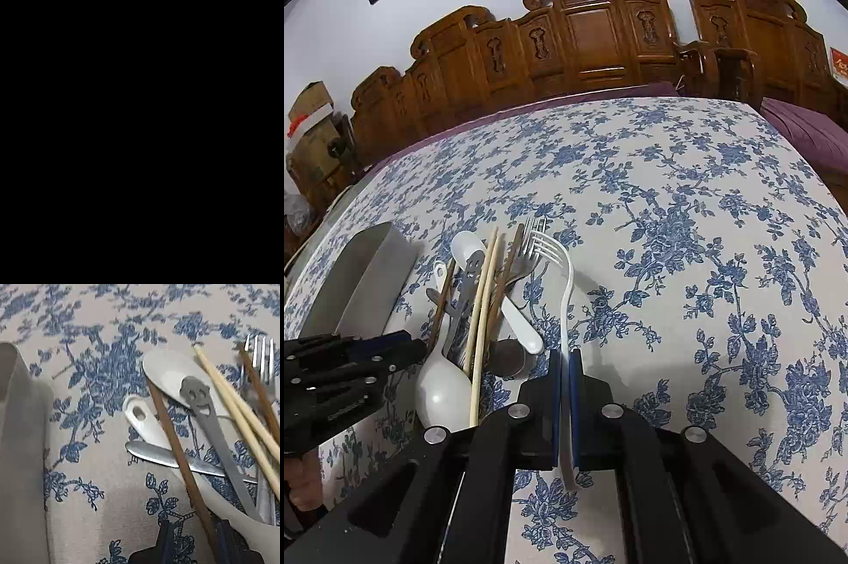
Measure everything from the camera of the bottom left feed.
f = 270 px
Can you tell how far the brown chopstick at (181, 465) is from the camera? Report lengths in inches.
6 in
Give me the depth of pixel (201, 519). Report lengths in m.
0.14 m
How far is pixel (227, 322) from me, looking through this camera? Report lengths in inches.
9 in
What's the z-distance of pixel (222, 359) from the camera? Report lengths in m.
0.21 m
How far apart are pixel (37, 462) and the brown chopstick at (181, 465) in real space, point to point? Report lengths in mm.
86 mm
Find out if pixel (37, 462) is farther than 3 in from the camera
Yes
